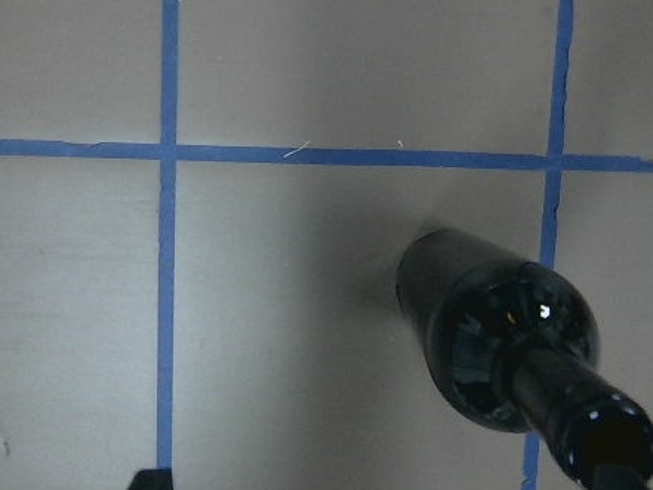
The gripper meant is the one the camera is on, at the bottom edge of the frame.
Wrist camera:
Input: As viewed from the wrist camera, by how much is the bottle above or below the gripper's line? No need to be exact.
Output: Up: 0.01 metres
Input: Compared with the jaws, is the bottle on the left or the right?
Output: Right
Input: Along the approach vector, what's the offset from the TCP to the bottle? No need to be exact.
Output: 0.10 metres
